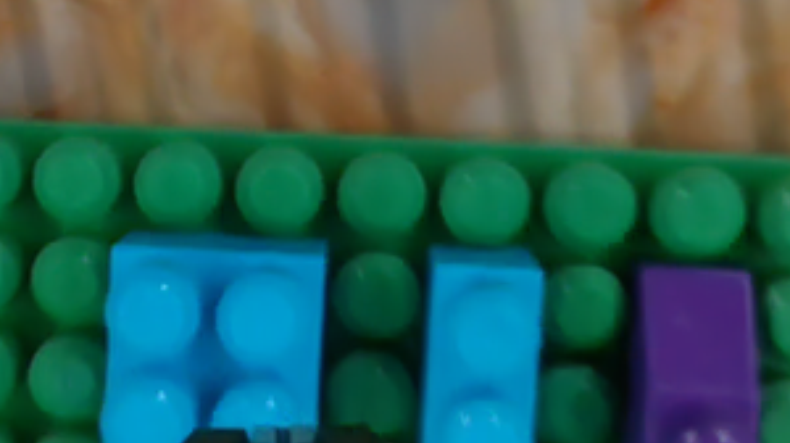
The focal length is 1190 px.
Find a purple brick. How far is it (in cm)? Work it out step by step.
Location: (693, 412)
Opposite edges: (633, 388), (757, 388)
Size in the image = 757 - 633 = 124 px
Actual size ~ 3.4 cm
Distance = focal length * actual size / size in the image = 1190 * 3.4 / 124 = 32.6 cm
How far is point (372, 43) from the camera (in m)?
0.402
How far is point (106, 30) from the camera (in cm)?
40.6
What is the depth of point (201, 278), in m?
0.350
